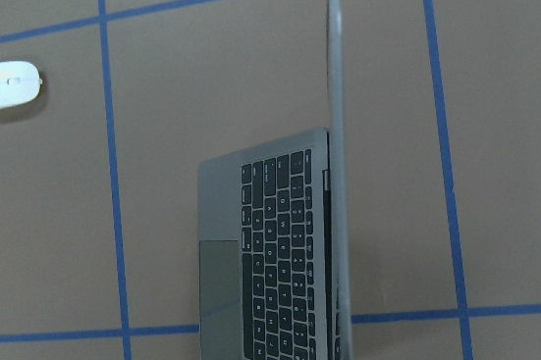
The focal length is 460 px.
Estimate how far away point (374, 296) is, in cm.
50.1
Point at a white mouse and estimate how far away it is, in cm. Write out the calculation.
Pixel: (21, 80)
Opposite edges: (21, 61), (21, 103)
Size in the image = 103 − 61 = 42 px
Physical size ≈ 5.3 cm
Distance from the camera = focal length × physical size / size in the image = 460 × 5.3 / 42 = 58.0 cm
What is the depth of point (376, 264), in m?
0.502
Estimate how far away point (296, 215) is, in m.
0.358
